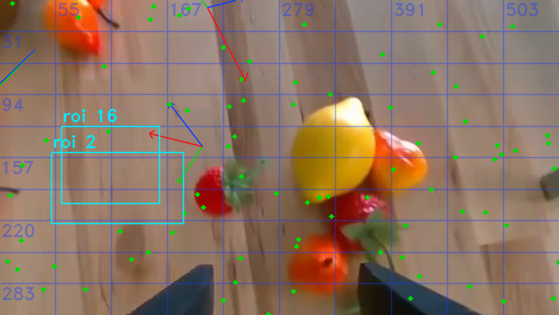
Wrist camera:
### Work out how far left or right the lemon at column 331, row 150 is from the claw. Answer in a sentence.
In the left-right direction, the lemon at column 331, row 150 is displaced from the claw by 2.7 centimeters to the right.

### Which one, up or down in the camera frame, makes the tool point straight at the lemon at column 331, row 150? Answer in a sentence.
Pointing the TCP at the lemon at column 331, row 150 means moving it in the image up.

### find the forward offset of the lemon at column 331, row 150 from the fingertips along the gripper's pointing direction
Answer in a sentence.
The axial distance from the jaws to the lemon at column 331, row 150 is 9.8 centimeters.

